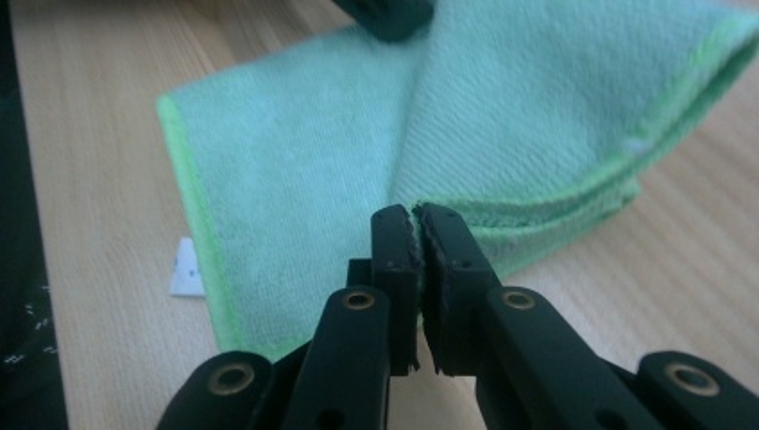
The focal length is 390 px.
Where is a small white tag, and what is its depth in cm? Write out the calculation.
Pixel: (185, 269)
Edges: (187, 237), (187, 296)
Apparent size = 296 - 237 = 59 px
Physical size ≈ 2.1 cm
Depth = focal length · physical size / apparent size = 390 · 2.1 / 59 = 13.9 cm
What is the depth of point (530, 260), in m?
0.11
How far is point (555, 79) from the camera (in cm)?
10.1
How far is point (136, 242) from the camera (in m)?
0.15
